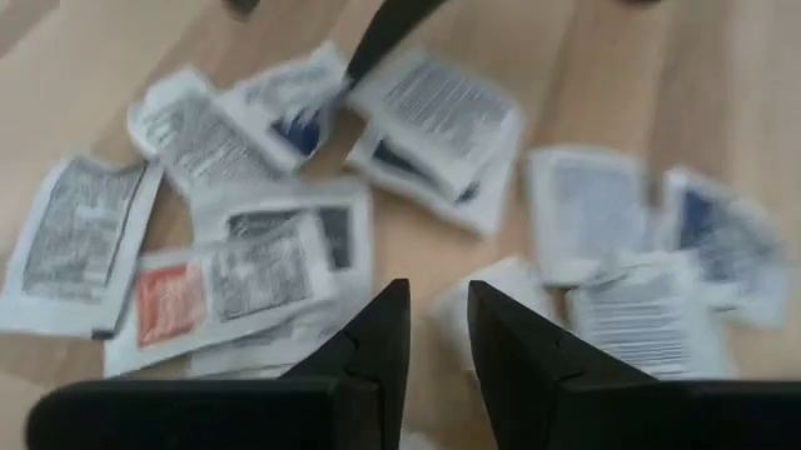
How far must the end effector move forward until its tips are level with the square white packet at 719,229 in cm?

3.9

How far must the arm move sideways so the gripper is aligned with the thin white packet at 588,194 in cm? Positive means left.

-5.5

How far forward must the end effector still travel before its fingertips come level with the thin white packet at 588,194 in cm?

4.0

